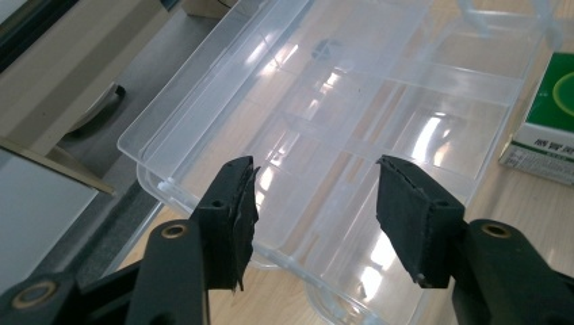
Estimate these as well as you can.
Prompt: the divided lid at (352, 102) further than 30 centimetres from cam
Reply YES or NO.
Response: YES.

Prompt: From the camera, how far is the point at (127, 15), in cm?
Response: About 116.3 centimetres.

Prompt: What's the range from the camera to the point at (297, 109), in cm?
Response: About 44.3 centimetres.

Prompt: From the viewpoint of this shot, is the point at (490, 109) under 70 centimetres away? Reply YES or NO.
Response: YES.

